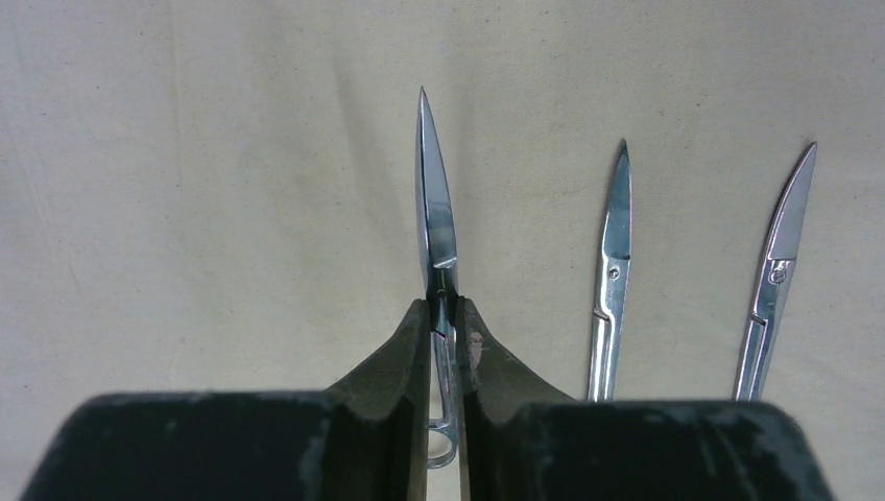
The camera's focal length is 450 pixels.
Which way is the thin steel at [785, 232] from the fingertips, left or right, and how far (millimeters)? right by 121 millimeters
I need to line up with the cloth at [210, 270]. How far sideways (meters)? left by 0.095 meters
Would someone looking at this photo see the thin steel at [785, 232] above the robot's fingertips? yes
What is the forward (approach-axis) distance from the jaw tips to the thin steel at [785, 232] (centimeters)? 2.5 centimeters
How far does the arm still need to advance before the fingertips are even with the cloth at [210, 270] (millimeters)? 30 millimeters
